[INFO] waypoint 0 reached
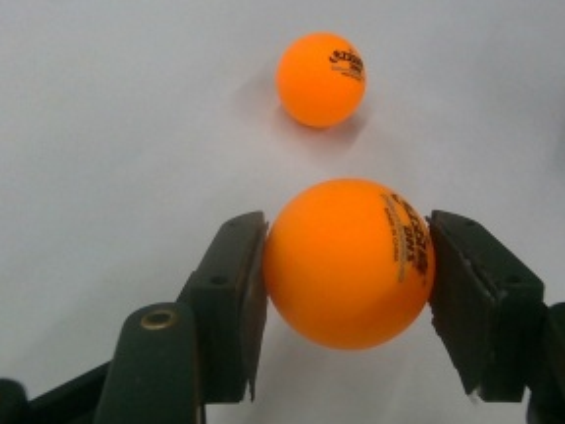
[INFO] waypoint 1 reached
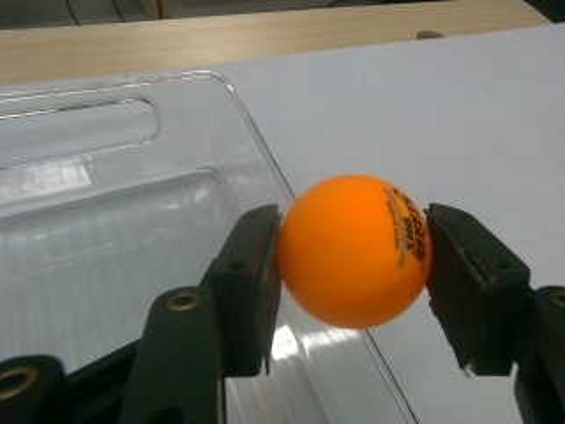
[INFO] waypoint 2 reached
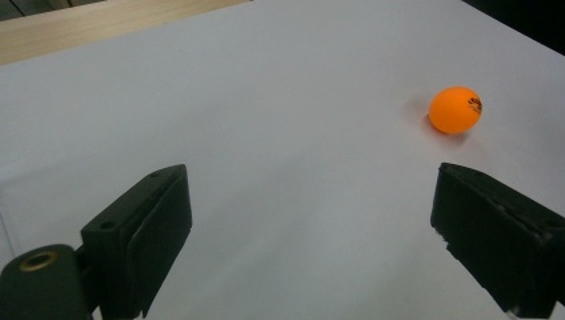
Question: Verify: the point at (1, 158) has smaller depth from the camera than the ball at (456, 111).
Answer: Yes

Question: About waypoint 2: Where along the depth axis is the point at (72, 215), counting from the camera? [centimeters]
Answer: 17.4

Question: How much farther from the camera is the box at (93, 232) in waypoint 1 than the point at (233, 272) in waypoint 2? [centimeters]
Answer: 6.1

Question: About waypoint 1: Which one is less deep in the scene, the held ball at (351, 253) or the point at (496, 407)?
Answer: held ball at (351, 253)

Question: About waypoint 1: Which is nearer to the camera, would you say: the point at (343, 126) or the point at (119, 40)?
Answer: point at (343, 126)

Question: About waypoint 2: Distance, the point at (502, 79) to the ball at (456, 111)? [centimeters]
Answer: 15.0

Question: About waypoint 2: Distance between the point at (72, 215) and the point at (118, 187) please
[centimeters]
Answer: 2.9

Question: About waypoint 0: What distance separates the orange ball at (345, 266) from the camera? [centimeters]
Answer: 7.3

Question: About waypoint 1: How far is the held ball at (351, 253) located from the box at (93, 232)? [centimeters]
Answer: 19.8

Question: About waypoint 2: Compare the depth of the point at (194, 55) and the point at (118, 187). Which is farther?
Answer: point at (194, 55)

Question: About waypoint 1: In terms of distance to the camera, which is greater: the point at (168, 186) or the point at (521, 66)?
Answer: point at (521, 66)

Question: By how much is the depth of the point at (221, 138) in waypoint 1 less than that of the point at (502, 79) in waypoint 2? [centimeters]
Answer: 4.4

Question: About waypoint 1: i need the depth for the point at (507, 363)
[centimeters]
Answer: 6.9

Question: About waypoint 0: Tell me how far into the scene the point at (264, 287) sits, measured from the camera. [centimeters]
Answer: 9.2

